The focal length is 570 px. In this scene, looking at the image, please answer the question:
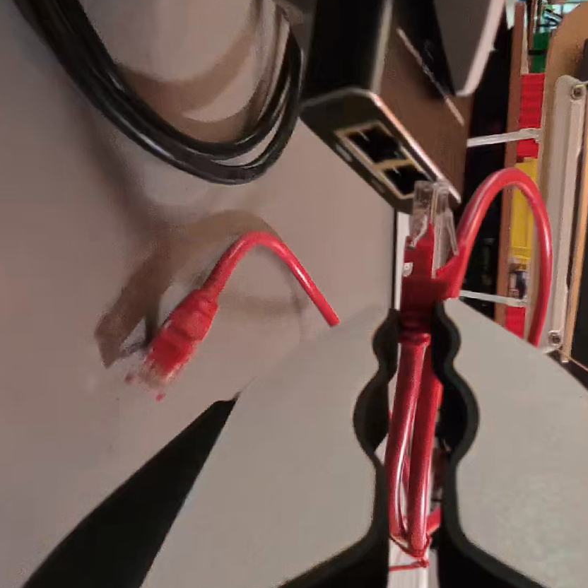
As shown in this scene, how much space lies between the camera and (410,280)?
13.2cm

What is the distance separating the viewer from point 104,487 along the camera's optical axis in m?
0.175

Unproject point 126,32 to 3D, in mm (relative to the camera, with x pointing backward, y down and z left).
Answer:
(-179, -71, 42)

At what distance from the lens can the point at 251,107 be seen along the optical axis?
0.247 metres

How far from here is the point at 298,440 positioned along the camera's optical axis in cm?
8.8

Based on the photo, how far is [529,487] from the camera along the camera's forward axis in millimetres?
73

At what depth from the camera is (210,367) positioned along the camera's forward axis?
0.225m

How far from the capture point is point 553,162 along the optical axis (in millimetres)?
417

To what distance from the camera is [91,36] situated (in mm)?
160

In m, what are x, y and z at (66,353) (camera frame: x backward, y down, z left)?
(-0.161, 0.016, 0.055)

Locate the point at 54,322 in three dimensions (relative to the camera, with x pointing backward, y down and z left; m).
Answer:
(-0.157, 0.008, 0.056)

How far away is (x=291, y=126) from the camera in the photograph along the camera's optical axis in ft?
0.862
